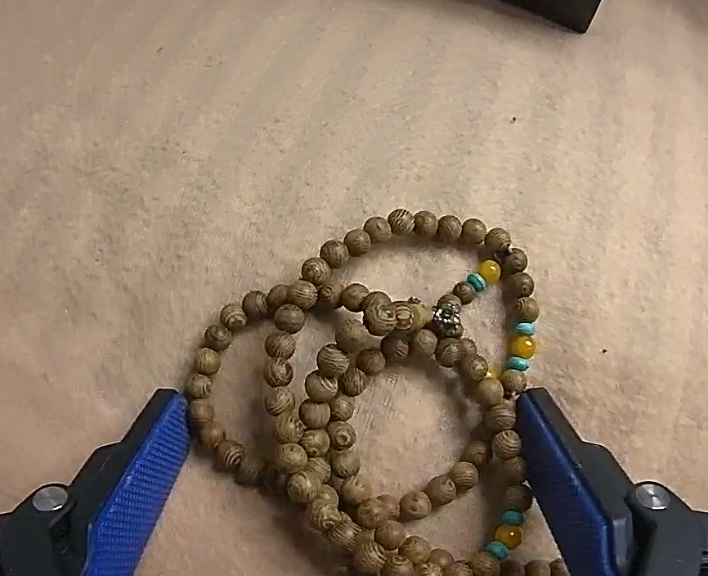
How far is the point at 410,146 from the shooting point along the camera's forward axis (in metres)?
0.13

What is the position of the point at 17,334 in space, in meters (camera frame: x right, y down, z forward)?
(-0.089, 0.013, 0.111)

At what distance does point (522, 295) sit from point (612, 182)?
4.9cm

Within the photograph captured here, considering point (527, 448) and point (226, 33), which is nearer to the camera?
point (527, 448)

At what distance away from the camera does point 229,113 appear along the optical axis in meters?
0.14

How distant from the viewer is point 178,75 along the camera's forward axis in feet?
0.46

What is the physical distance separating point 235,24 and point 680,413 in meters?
0.18

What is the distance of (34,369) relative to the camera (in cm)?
10.8

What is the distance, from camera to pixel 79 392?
0.11 m

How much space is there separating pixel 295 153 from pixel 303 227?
0.02 meters

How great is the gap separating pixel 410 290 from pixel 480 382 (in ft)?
0.09

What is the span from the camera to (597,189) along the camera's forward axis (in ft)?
0.42

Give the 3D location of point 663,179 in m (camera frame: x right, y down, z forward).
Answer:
(0.095, -0.032, 0.130)

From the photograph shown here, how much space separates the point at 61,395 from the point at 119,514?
47 mm

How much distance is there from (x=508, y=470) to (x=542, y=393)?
0.02 metres

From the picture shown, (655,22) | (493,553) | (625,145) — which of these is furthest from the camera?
(655,22)

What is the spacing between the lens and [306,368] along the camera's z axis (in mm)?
110

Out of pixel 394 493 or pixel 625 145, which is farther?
pixel 625 145

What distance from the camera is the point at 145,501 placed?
3.28 inches

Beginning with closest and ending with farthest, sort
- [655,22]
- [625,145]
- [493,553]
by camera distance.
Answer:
[493,553] → [625,145] → [655,22]

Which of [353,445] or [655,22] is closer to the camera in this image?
[353,445]

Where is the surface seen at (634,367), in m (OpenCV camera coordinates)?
(0.069, 0.020, 0.110)

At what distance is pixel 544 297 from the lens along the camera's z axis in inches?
4.57
